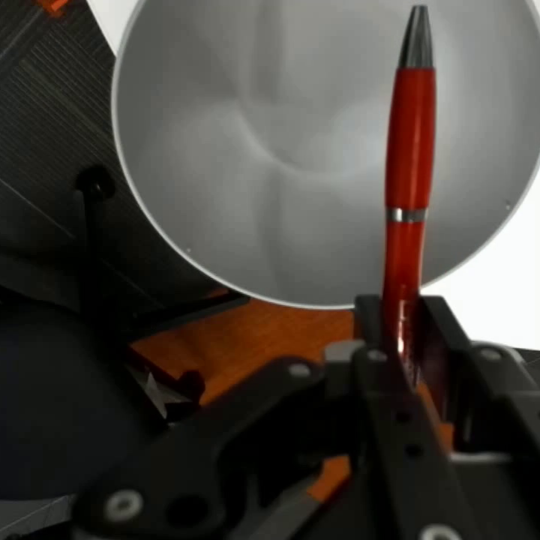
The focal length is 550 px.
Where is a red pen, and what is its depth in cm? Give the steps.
Pixel: (409, 163)
Edge pixels: (385, 193), (429, 196)
Size in pixels = sqrt((429 - 385)**2 + (196 - 193)**2) = 44 px
True size ~ 1.2 cm
Depth = focal length * true size / size in pixels = 550 * 1.2 / 44 = 15.0 cm
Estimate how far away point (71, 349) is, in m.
0.821
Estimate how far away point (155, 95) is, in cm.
22.9
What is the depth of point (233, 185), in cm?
27.9
